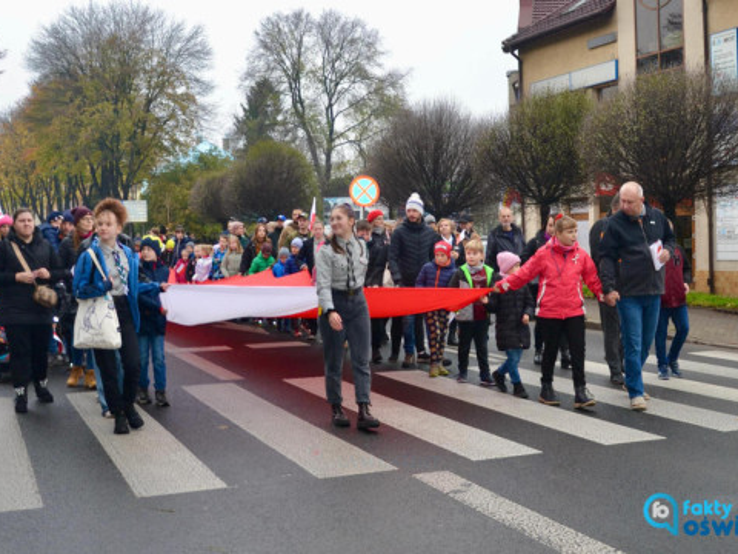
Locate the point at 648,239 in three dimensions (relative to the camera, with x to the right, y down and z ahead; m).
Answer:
(2.67, -0.36, 8.62)

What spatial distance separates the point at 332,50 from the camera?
5374cm

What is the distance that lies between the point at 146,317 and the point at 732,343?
9.56 metres

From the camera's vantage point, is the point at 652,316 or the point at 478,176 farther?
the point at 478,176

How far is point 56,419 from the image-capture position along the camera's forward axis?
7.83m

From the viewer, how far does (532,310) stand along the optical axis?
30.0ft

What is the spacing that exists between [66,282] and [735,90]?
49.2 feet

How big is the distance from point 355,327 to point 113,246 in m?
2.16

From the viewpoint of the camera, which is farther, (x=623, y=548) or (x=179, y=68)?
(x=179, y=68)

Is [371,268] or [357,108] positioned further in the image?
[357,108]

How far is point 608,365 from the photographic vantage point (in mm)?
10584

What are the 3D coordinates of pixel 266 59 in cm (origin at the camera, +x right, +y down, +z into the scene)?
(-631, -1341, 5424)

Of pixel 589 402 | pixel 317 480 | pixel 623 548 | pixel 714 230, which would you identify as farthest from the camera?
pixel 714 230

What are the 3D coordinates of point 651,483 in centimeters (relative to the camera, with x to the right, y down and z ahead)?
(179, 132, 573)

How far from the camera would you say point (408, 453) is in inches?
258

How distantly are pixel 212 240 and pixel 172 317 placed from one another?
5333cm

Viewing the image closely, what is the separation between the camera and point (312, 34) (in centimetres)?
5383

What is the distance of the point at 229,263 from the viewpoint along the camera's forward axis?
16324 mm

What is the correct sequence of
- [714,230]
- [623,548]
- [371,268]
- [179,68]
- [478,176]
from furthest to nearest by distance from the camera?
[179,68], [478,176], [714,230], [371,268], [623,548]

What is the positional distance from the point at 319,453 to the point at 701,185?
49.4 feet

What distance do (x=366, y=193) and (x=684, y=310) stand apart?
33.9ft

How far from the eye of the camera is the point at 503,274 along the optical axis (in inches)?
378

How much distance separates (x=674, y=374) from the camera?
10.4m
